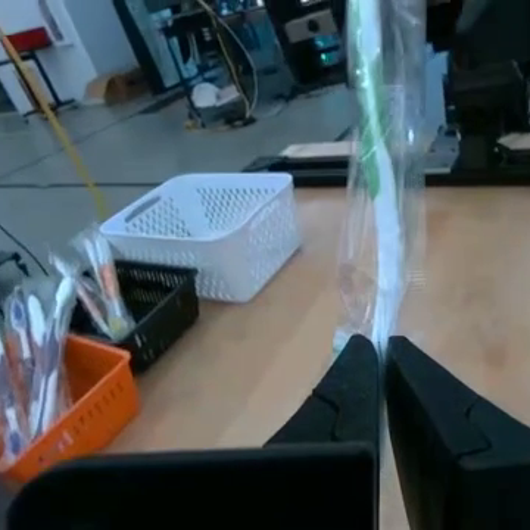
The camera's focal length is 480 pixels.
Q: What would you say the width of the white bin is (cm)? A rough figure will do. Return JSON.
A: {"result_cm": 21}
